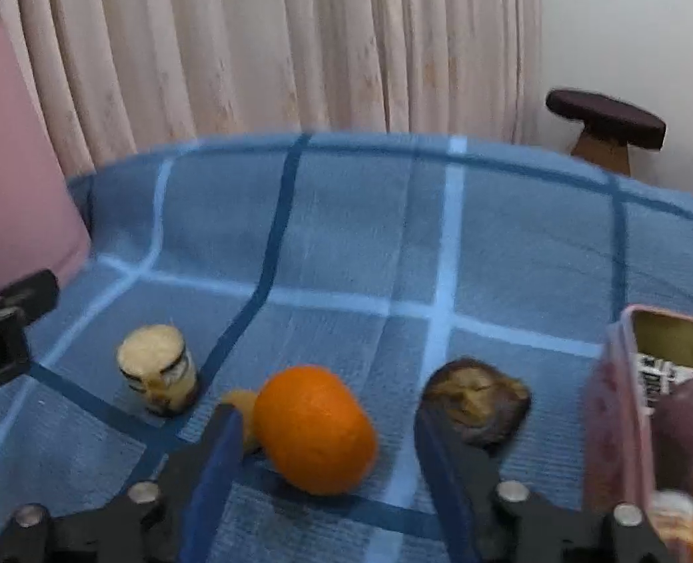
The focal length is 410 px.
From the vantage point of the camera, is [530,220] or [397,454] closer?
[397,454]

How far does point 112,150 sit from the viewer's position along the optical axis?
2.627 ft

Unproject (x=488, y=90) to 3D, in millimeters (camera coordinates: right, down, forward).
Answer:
(697, -936, 1758)

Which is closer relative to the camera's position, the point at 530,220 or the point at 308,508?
the point at 308,508

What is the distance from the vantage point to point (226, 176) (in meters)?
0.270

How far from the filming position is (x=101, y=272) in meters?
0.263

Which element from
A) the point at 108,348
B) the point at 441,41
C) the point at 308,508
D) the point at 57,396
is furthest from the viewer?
the point at 441,41

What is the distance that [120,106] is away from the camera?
0.749 m

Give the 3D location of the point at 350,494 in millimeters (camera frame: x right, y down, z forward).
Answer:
(2, 78, 136)

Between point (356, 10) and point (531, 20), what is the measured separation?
1331mm

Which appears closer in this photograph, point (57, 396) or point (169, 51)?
point (57, 396)

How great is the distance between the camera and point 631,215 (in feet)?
0.664

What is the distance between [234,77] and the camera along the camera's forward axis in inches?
38.44

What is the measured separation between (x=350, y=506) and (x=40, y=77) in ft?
3.073

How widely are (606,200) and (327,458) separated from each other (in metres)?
0.215

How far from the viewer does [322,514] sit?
0.426 feet

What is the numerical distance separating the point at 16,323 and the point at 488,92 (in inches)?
81.44

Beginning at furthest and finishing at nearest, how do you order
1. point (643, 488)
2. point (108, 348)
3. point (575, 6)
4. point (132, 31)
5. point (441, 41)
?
point (575, 6), point (441, 41), point (132, 31), point (108, 348), point (643, 488)

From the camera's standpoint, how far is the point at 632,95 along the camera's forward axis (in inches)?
66.58

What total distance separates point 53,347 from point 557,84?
2592mm

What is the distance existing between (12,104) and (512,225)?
0.343m

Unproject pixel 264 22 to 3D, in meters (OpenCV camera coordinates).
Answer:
(-0.208, -0.698, 0.918)

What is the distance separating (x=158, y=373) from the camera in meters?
0.155
